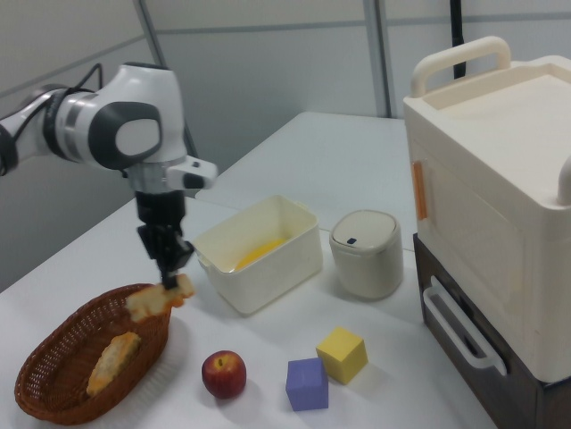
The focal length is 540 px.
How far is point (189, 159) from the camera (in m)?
0.826
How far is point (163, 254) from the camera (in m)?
0.859
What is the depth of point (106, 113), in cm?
68.0
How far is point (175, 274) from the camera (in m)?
0.889
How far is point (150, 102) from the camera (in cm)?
73.8
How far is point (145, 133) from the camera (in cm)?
71.9
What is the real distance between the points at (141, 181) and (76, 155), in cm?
10.7
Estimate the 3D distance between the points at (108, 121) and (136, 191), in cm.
17.4
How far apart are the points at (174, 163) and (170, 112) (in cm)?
7.5
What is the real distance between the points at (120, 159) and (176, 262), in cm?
20.5
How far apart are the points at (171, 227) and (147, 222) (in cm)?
3.7
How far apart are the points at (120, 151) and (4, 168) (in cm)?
15.0
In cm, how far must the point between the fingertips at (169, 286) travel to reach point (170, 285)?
2.0
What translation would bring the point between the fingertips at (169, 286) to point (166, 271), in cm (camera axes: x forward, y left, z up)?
-2.5, 0.0, 2.8
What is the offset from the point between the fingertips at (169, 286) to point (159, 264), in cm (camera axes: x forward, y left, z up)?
-2.0, 1.3, 3.8
